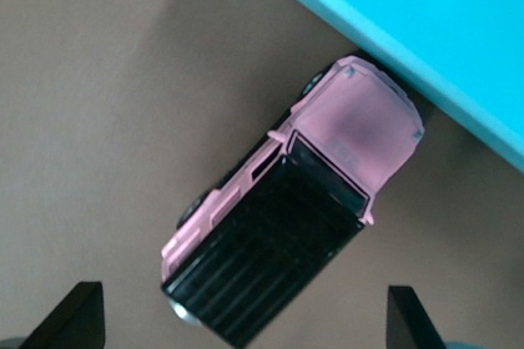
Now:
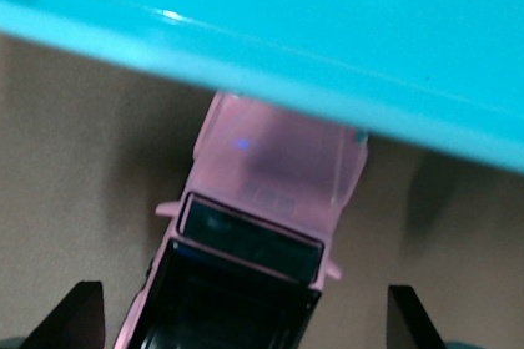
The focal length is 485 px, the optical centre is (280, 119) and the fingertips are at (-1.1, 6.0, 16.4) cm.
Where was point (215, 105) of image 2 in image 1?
[329, 76]
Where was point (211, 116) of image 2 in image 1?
[324, 83]
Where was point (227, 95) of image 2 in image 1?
[341, 71]
